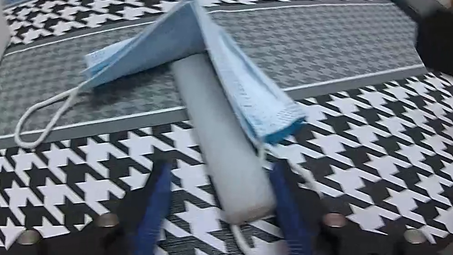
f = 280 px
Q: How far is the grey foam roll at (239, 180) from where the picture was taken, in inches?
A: 4.6 inches
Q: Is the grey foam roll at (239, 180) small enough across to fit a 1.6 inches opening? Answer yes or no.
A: Yes
